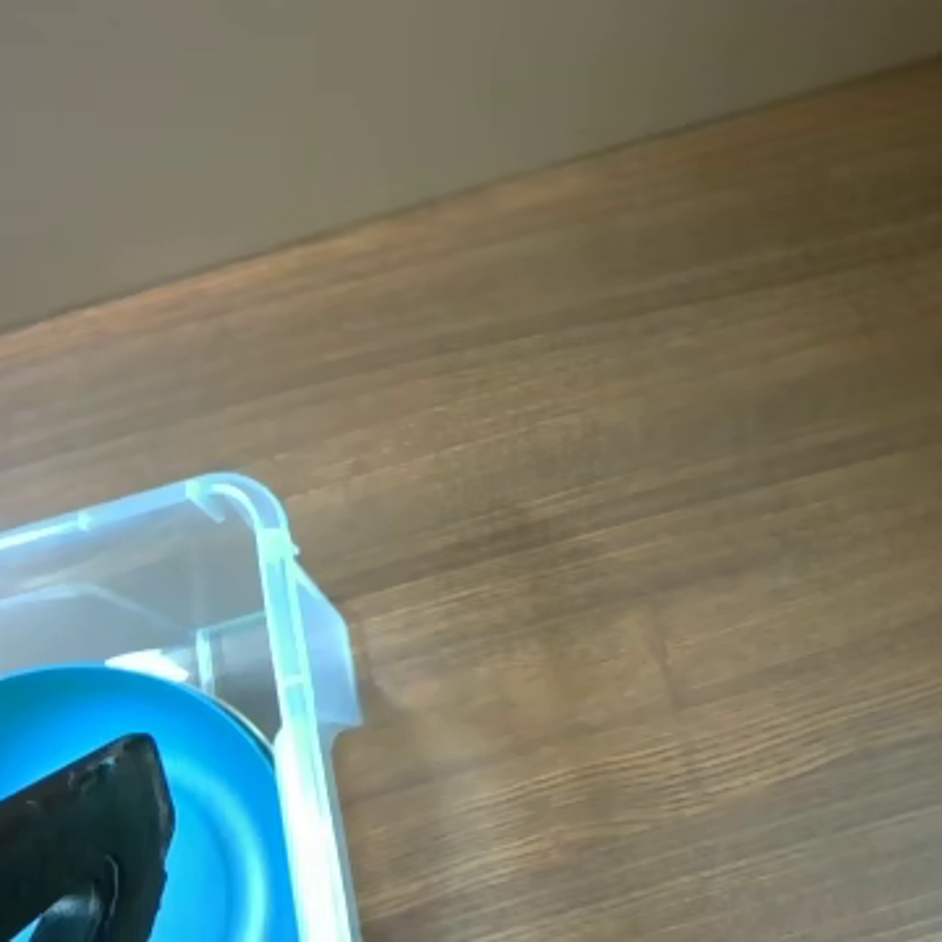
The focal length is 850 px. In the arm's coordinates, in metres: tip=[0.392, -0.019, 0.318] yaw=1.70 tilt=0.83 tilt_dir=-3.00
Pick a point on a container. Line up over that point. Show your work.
Container: pixel (158, 587)
Where the gripper would land: (608, 813)
Gap right in the picture ≈ -0.198 m
Gap up in the picture ≈ 0.089 m
Picture right, in the arm's axes = (cos(yaw), sin(yaw)) = (cos(1.70), sin(1.70)) = (-0.129, 0.992)
Picture up, in the arm's axes = (-sin(yaw), cos(yaw)) = (-0.992, -0.129)
Move = gap right × picture right + gap up × picture up = -0.198 × (-0.129, 0.992) + 0.089 × (-0.992, -0.129) = (-0.063, -0.208) m
New position = tip + move = (0.392, -0.019) + (-0.063, -0.208) = (0.329, -0.227) m
Distance to move = √((-0.063)² + (-0.208)²) = 0.217 m
Lined up before the move (within 0.02 m)? 0.217 ≥ 0.02, so no
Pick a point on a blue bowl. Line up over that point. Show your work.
Blue bowl: pixel (30, 720)
Where the gripper would land: (608, 813)
Gap right in the picture ≈ -0.253 m
Gap up in the picture ≈ 0.034 m
Picture right, in the arm's axes = (cos(yaw), sin(yaw)) = (cos(1.70), sin(1.70)) = (-0.129, 0.992)
Picture up, in the arm's axes = (-sin(yaw), cos(yaw)) = (-0.992, -0.129)
Move = gap right × picture right + gap up × picture up = -0.253 × (-0.129, 0.992) + 0.034 × (-0.992, -0.129) = (-0.001, -0.255) m
New position = tip + move = (0.392, -0.019) + (-0.001, -0.255) = (0.391, -0.274) m
Distance to move = √((-0.001)² + (-0.255)²) = 0.255 m
Lined up before the move (within 0.02 m)? 0.255 ≥ 0.02, so no
